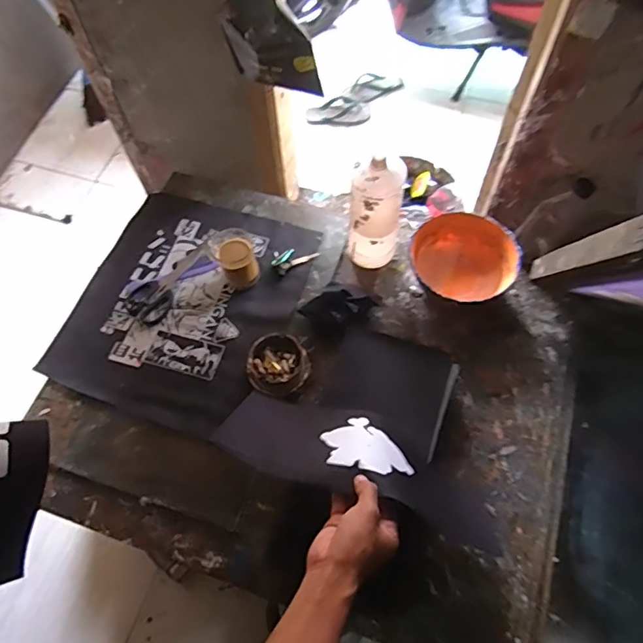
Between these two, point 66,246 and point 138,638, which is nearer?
point 138,638

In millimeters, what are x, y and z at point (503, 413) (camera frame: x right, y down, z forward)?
(279, 142, 795)

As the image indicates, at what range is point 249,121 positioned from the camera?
3.160 feet

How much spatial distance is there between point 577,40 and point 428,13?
1.51 m

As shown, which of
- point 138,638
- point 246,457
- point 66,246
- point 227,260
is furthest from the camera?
point 66,246

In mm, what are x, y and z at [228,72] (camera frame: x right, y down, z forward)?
(-157, -419, 872)

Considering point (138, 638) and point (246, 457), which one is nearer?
point (246, 457)

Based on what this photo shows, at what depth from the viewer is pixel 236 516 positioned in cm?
73.4

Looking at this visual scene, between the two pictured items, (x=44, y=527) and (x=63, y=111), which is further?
(x=63, y=111)

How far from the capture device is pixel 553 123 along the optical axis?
0.74 m

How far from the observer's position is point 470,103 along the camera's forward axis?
1.97 metres

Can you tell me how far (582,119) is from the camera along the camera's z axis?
0.72m

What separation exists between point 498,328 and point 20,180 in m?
1.76

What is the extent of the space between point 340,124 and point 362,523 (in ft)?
5.63

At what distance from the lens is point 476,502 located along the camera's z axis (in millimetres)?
738

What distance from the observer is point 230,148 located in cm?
102.7

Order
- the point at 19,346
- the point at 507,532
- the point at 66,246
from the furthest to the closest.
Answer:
1. the point at 66,246
2. the point at 19,346
3. the point at 507,532

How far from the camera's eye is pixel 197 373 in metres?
0.83

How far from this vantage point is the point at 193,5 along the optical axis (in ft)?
2.54

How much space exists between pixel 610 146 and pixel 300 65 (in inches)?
17.76

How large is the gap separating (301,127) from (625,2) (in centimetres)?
145.9

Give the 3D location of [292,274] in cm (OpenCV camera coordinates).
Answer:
(-5.1, -8.3, 90.9)

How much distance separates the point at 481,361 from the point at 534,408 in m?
0.11
